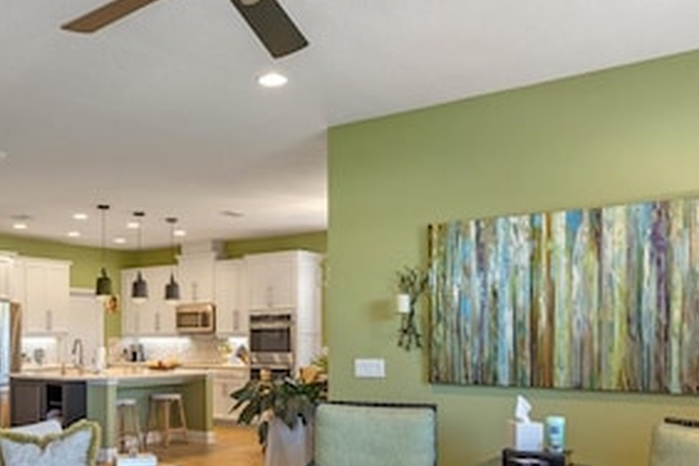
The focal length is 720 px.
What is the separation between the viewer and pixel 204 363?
11.0 m

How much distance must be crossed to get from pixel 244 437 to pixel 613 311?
5.94 meters

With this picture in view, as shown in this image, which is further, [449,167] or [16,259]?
[16,259]

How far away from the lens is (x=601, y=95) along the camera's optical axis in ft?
15.1

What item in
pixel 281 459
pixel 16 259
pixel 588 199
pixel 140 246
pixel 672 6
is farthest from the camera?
pixel 140 246

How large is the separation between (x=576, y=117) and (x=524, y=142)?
0.30 metres

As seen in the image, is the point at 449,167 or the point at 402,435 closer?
the point at 402,435

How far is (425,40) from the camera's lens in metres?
3.99

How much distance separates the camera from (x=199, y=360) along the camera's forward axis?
1116 centimetres

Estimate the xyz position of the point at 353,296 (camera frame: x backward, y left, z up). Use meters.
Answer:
(-5.26, 0.00, -0.47)

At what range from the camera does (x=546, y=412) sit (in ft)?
14.8

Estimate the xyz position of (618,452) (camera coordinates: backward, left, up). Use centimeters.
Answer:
(-433, -148, -126)

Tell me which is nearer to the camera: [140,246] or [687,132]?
[687,132]

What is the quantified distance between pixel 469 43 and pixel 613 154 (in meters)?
1.12

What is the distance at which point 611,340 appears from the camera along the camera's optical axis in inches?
172

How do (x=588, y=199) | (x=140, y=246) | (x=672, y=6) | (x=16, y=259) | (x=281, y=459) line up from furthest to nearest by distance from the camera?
(x=140, y=246) → (x=16, y=259) → (x=281, y=459) → (x=588, y=199) → (x=672, y=6)

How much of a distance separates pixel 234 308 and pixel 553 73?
6736 millimetres

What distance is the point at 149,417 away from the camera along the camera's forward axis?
8310mm

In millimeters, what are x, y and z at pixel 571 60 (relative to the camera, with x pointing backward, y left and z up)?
(-4407, -1139, 890)

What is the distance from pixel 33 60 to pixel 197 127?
1.51m

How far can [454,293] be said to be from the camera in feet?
15.9

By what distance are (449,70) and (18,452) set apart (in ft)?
10.3

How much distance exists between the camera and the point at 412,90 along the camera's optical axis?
15.6 ft
